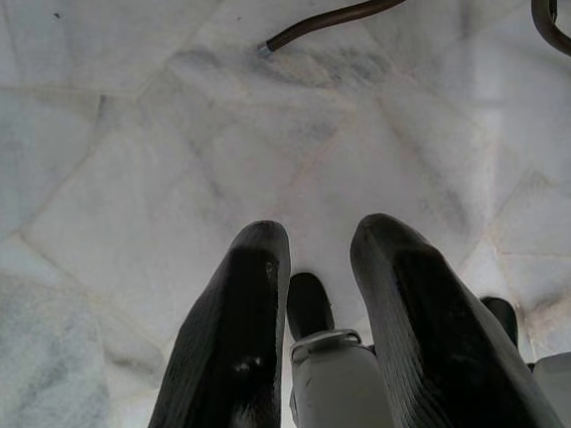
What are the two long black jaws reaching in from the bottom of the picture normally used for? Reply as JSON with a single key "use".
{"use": "gripping and holding objects"}
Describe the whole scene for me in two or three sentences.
The camera looks down at a pale grey and white stone floor with irregular lines and veining. Two black gripper jaws reach up from the bottom, with a light grey, rounded object and a dark rounded shape between them. Parts of brown tubes show at the top, one of them ending on the floor, and another dark shape is at the lower right.
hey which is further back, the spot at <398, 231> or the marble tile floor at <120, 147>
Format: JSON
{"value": "marble tile floor at <120, 147>"}
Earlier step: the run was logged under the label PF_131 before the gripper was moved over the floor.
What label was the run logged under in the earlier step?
The run was logged under the label PF_131.
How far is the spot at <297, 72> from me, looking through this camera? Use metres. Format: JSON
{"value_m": 0.728}
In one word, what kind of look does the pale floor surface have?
Marbled
